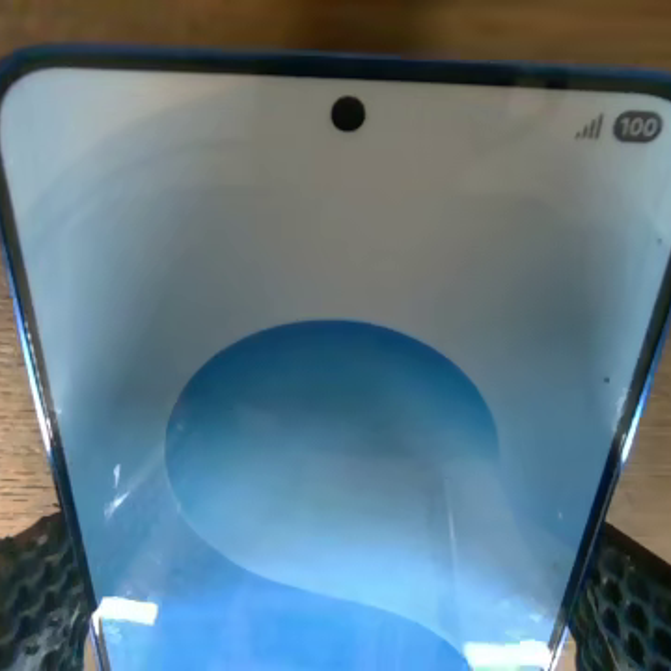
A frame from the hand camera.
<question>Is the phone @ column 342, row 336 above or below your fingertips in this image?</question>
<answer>Above</answer>
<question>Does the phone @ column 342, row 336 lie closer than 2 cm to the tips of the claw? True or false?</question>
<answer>False</answer>
